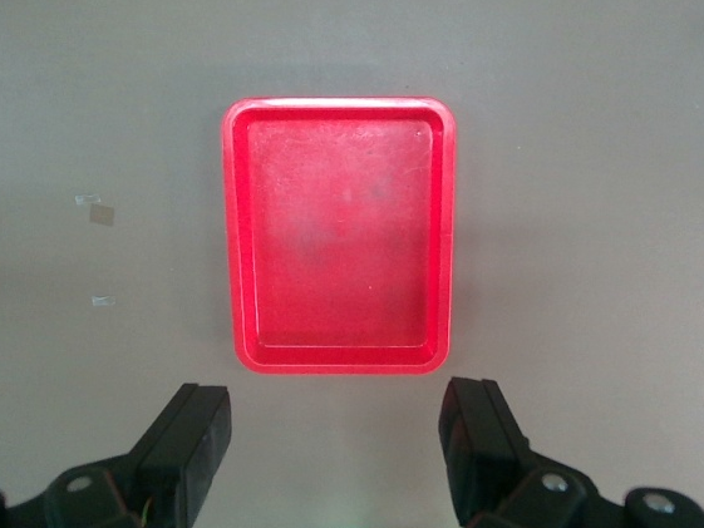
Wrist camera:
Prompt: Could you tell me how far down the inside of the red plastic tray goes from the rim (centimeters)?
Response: 2.6 centimetres

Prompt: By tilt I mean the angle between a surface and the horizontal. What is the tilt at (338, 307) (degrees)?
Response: 0°

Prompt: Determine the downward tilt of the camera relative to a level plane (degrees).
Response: 75°

